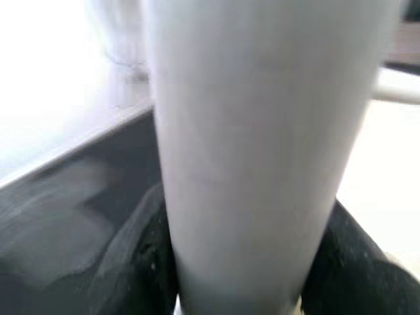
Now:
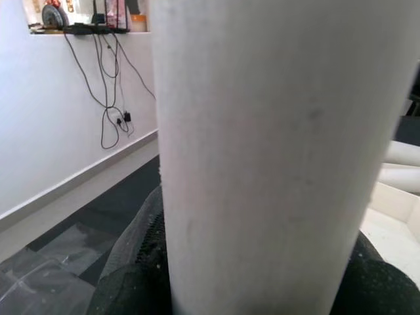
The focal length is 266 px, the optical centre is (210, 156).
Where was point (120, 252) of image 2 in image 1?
on the gripper
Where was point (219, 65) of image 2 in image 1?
out of view
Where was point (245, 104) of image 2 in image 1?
out of view
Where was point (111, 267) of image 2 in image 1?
on the gripper
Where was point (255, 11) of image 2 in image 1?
out of view
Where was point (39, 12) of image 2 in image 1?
out of view
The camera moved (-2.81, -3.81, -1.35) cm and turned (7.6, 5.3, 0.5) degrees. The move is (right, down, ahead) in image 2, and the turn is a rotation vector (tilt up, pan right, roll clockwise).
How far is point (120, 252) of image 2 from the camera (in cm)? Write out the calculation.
Same point in image 1: it moves with the camera, so can't triangulate
Depth ≈ 6.4 cm
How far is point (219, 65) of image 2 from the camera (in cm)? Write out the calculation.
Same point in image 1: out of view, so can't triangulate
Depth ≈ 4.2 cm
